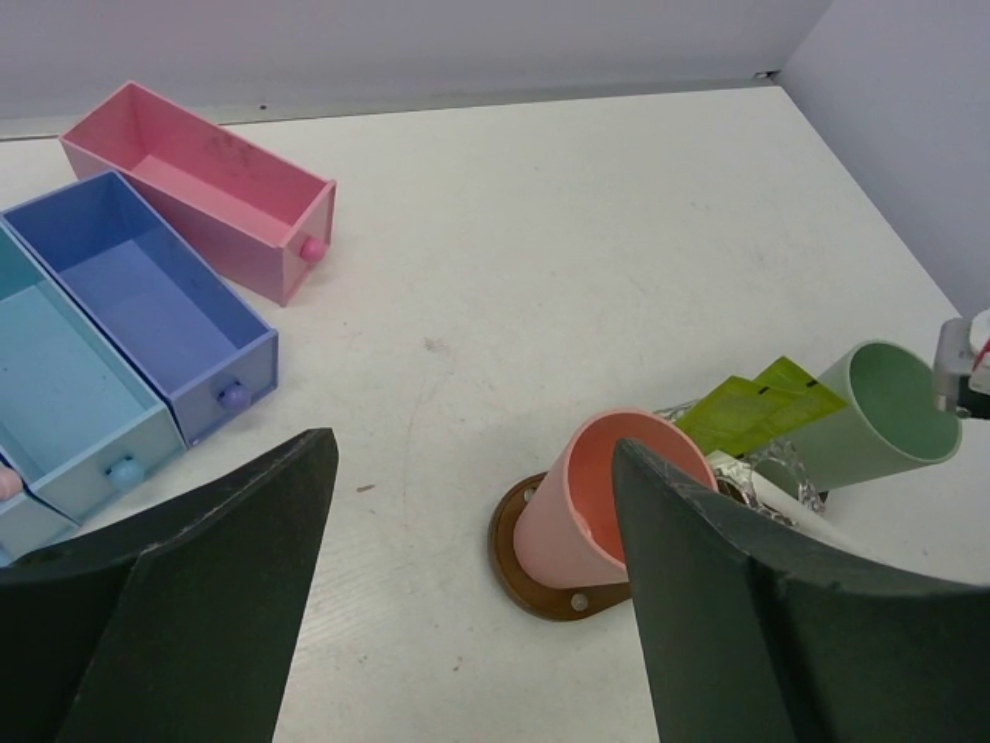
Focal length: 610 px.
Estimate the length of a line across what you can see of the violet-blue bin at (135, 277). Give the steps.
Real span ≈ 17.9 cm
Edge pixels: (67, 187), (247, 406)
Apparent span = √((247 - 67)² + (406 - 187)²) = 283 px
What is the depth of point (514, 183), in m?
0.60
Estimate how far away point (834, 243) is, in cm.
69.5
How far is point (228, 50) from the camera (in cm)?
51.6
